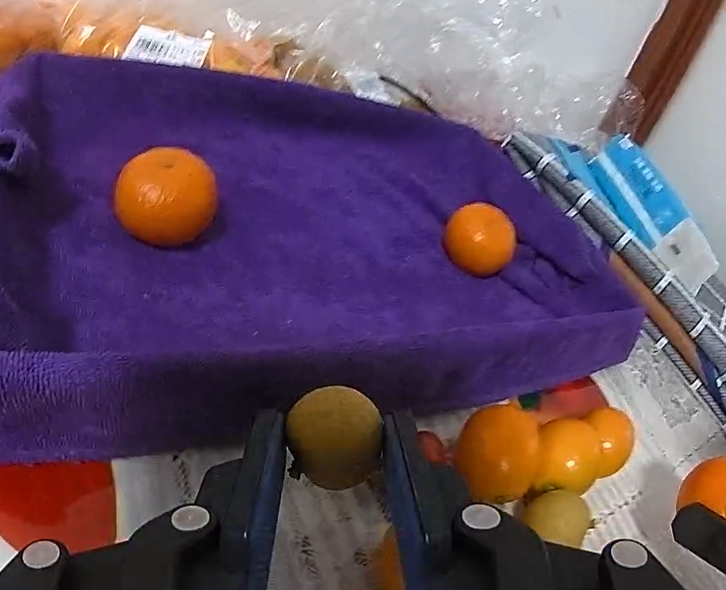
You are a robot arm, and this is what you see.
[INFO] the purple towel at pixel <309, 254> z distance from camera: 0.224 m
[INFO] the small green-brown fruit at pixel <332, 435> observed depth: 0.110 m
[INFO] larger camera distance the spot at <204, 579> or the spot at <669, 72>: the spot at <669, 72>
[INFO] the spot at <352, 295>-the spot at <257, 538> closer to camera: the spot at <257, 538>
